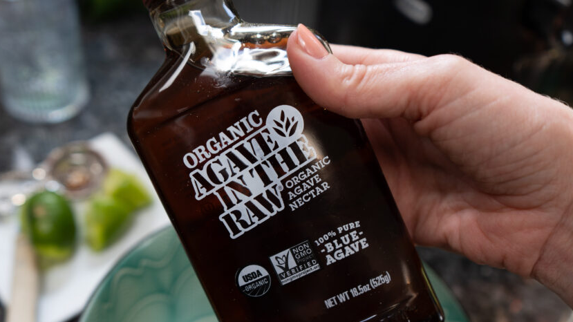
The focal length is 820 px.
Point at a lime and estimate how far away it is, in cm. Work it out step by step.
Position in the image: (50, 226)
Opposite edges: (39, 192), (59, 261)
Apparent size = √((59 − 39)² + (261 − 192)²) = 72 px
Physical size ≈ 5.2 cm
Distance = focal length × physical size / apparent size = 820 × 5.2 / 72 = 59.2 cm
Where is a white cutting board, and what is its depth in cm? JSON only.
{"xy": [63, 276], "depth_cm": 60.9}
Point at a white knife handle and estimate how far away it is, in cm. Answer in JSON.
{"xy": [22, 300], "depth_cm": 57.3}
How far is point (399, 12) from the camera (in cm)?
66.2
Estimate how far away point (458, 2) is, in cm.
62.3
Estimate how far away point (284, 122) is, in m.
0.425
